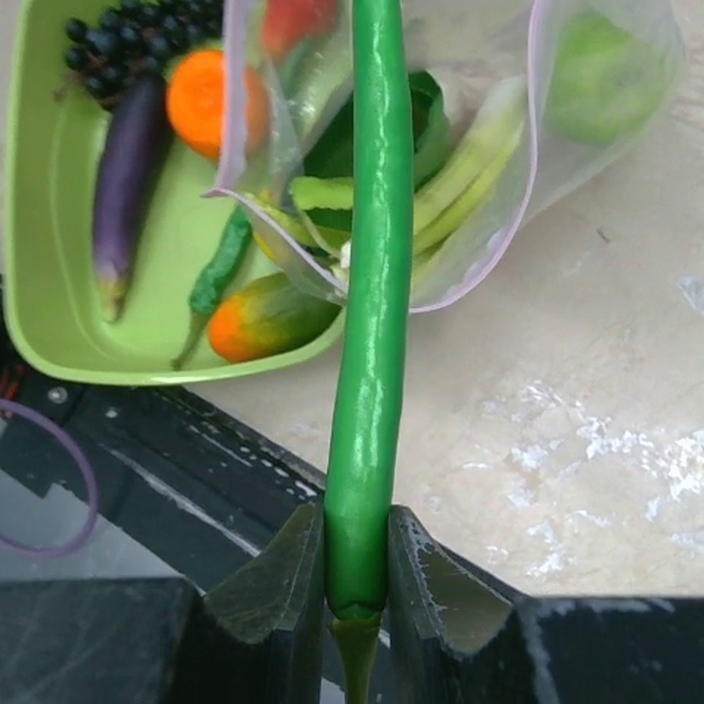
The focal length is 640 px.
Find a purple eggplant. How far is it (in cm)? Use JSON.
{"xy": [138, 135], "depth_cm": 51.0}
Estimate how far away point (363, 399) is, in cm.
14.2
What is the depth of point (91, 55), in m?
0.528
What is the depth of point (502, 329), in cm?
47.5
